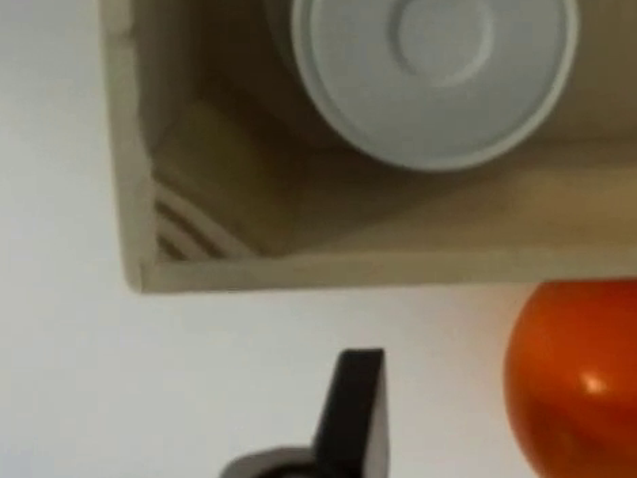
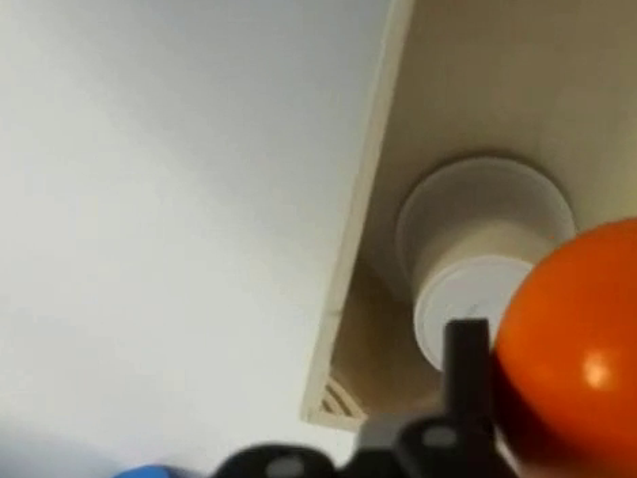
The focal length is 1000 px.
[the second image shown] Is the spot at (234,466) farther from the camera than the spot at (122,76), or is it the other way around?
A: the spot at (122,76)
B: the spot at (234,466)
A
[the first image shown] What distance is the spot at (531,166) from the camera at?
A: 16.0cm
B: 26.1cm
A
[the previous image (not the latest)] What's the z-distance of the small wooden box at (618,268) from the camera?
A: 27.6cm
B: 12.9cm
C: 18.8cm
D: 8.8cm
B
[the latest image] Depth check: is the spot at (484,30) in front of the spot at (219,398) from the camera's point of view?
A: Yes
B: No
A
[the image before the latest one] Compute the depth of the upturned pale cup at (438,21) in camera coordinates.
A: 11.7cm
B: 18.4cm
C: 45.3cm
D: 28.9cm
A
